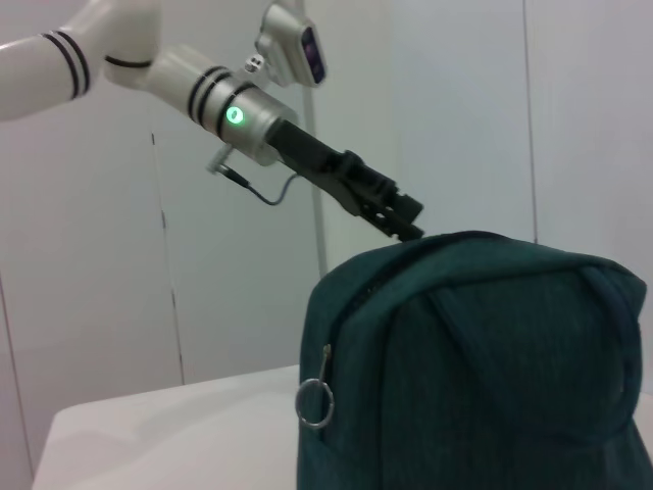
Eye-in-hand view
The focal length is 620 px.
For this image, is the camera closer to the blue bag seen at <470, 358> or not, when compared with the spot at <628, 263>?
yes
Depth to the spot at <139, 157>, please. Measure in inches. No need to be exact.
55
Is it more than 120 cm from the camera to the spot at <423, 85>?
no
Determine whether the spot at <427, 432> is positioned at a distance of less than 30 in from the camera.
yes
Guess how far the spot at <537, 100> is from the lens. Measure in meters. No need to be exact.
0.70
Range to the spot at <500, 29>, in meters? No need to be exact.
0.73
